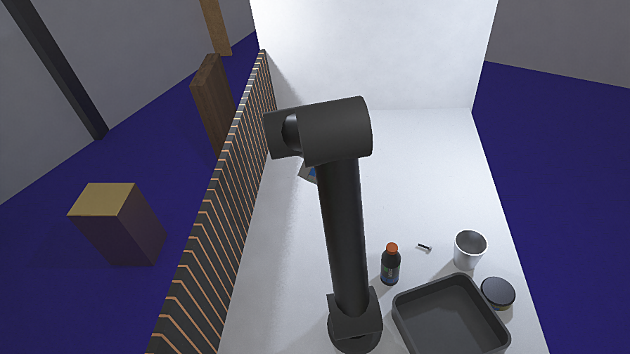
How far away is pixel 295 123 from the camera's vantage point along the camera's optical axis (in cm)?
73.0

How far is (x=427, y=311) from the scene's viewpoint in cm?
100.5

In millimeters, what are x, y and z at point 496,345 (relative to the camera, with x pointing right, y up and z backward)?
(442, -412, -930)

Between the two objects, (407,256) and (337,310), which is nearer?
(337,310)

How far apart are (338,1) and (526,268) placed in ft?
5.283

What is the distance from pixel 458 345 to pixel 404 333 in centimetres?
13.8

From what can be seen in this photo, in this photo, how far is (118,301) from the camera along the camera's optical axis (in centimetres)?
205.5

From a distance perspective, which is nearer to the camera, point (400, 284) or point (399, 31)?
point (400, 284)

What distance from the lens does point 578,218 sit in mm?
2141

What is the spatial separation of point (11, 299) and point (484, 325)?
2.441 meters

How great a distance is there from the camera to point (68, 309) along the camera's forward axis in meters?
2.052

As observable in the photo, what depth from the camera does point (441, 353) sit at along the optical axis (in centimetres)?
92.9

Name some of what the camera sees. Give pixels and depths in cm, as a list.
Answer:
- bottle [390,265]: 99.2 cm
- cup [470,246]: 108.7 cm
- bin [448,319]: 98.6 cm
- can [498,293]: 98.8 cm

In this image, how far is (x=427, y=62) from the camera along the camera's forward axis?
146.1cm

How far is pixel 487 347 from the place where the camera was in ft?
3.050

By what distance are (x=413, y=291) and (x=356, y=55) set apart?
0.905 metres

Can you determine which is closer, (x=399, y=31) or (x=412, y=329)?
(x=412, y=329)

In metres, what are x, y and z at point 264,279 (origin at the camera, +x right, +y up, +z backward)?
(-0.150, -0.303, -1.121)
